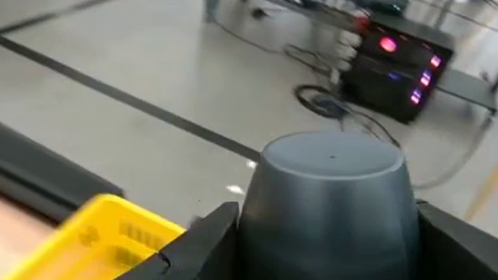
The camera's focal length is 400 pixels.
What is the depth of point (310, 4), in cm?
257.1
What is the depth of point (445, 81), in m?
2.445
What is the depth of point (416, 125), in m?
2.236
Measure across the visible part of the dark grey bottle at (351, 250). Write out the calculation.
Real size ≈ 3.9 cm
Edges: (238, 250), (416, 250)
Apparent size = 416 - 238 = 178 px
